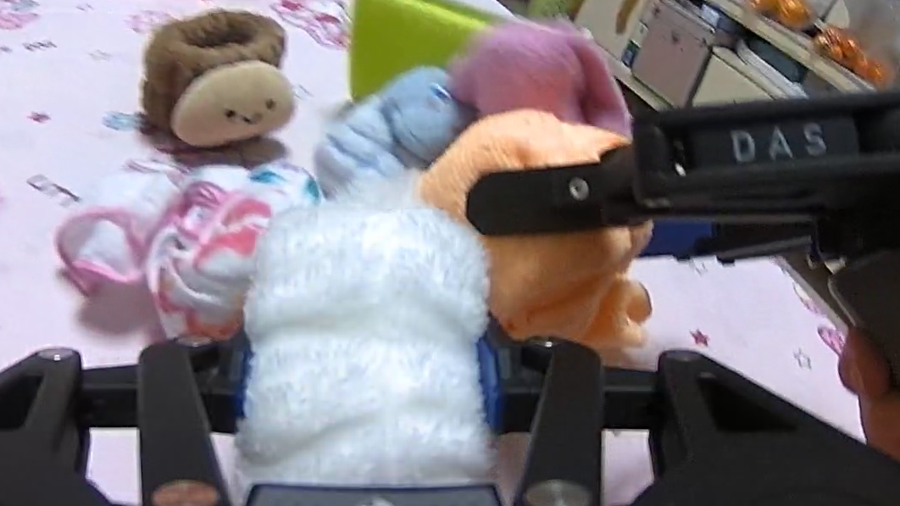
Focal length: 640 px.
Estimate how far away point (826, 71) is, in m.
0.994
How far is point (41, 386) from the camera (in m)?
0.081
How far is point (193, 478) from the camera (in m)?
0.064
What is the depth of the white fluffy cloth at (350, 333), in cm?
11.4
